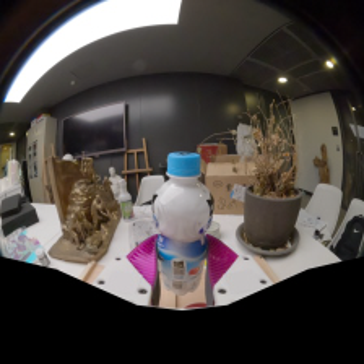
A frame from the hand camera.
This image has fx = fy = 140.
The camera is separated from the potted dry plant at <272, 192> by 41 cm.
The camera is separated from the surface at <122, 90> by 207 cm.
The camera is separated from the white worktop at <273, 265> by 31 cm.
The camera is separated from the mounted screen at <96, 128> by 206 cm.
